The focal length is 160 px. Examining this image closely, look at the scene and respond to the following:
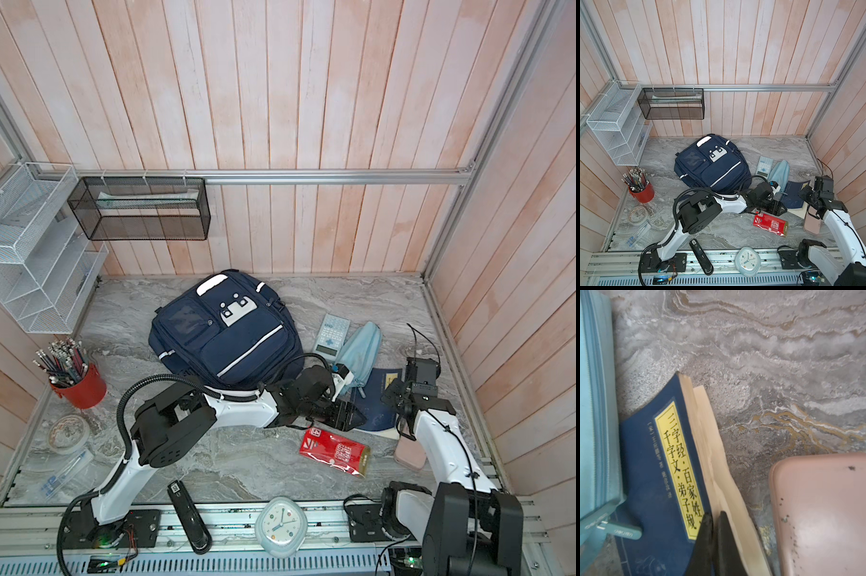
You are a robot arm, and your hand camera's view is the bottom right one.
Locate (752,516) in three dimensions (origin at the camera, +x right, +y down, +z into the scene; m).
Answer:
(0.024, 0.065, 0.137)

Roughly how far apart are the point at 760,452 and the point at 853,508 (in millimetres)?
64

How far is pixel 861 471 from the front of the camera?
9.9 centimetres

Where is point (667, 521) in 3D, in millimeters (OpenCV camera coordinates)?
(-46, 68, 130)

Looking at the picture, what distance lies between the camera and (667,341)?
15.8cm

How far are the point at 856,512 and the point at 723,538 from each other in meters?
0.08

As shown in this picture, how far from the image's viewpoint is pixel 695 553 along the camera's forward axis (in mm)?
65

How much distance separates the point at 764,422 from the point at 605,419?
137mm

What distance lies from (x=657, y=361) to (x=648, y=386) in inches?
1.03

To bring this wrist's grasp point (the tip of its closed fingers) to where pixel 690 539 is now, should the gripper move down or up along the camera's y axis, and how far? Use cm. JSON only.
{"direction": "down", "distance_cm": 2.7}

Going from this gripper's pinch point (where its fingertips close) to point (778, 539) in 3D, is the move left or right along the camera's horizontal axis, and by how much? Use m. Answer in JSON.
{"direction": "right", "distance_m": 0.043}

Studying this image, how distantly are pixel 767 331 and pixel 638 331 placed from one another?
132 mm

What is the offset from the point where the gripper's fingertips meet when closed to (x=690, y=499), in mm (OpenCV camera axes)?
(-17, -5, 18)

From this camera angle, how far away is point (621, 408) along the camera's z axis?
164 mm

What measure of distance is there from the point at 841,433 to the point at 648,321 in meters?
0.20

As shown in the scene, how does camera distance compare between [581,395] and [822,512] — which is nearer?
[822,512]

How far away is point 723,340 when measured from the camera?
0.15 m

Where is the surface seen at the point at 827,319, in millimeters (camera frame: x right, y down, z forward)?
(84, -86, 134)

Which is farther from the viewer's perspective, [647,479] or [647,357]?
[647,357]

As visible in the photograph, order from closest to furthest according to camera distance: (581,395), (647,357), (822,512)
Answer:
(822,512)
(581,395)
(647,357)

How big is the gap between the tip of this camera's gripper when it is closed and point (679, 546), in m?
0.06

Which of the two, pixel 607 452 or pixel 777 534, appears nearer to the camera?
pixel 777 534

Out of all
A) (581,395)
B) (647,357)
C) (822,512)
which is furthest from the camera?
(647,357)

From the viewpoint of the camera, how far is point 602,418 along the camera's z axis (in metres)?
0.13

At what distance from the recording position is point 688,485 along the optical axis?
0.370ft

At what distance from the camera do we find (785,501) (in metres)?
0.11

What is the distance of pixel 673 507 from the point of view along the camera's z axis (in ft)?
0.41
